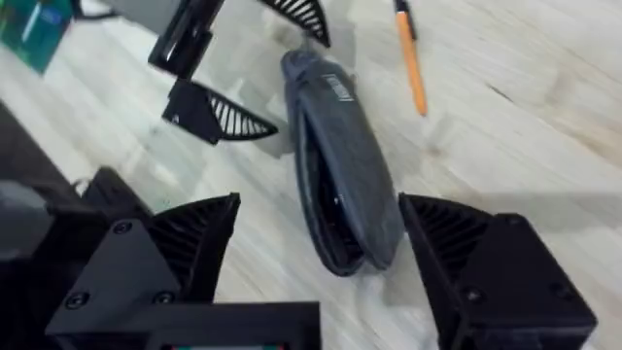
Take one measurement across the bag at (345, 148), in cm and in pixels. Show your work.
Physical size ~ 8.3 cm
Opposite edges: (296, 163), (376, 140)
Apparent size = sqrt((376 - 296)**2 + (163 - 140)**2) = 83 px
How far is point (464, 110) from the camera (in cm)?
36.4
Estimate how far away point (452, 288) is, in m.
0.100
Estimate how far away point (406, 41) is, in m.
0.380
